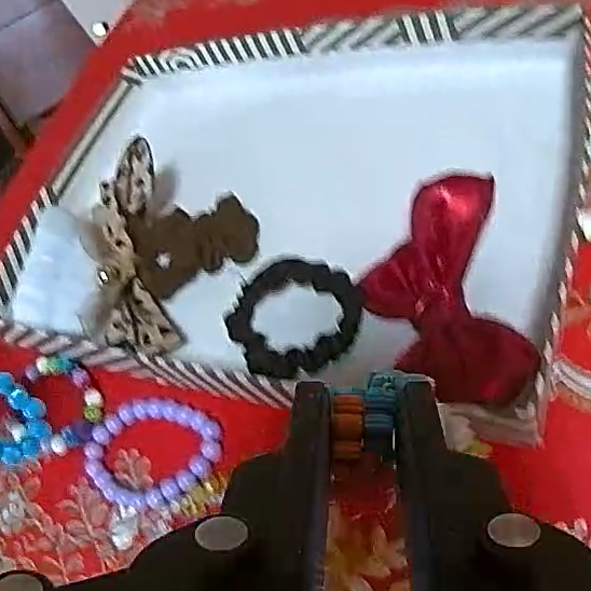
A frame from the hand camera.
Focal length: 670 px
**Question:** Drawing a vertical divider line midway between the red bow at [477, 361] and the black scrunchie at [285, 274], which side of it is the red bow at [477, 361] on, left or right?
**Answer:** Right.

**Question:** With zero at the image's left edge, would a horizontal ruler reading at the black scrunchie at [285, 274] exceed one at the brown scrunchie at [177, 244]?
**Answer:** Yes.

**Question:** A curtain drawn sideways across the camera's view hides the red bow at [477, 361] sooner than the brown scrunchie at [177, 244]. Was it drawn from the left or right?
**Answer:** Right.

